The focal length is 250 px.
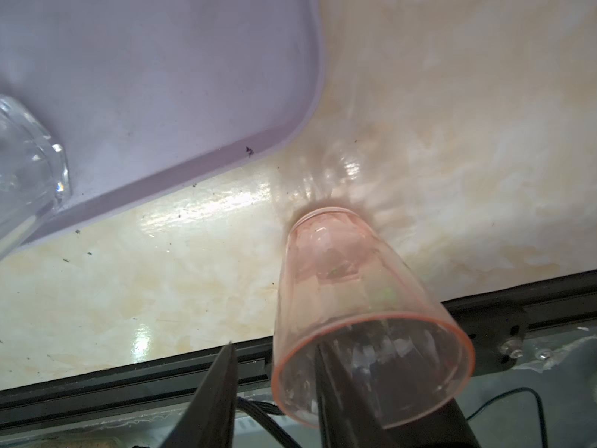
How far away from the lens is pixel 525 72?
0.124 metres

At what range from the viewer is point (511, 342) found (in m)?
0.211

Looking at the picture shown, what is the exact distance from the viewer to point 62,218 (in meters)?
0.124

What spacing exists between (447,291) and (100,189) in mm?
234

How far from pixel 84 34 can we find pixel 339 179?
5.13 inches

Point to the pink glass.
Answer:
(338, 279)

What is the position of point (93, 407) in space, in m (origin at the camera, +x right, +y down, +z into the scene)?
(-0.198, 0.165, 0.230)

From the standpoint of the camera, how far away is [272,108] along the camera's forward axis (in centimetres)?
11.5

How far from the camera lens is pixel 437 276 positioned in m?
0.186

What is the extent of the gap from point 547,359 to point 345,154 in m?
0.249

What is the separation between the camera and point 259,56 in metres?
0.104

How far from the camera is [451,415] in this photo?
0.585 ft

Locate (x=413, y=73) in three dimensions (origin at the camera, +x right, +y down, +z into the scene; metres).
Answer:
(0.052, -0.065, 0.118)

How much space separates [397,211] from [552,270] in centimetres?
12.9

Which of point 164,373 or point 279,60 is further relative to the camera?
point 164,373

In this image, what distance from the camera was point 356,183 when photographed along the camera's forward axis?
0.143 metres

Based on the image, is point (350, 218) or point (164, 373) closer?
point (350, 218)

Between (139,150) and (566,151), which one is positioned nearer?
(139,150)
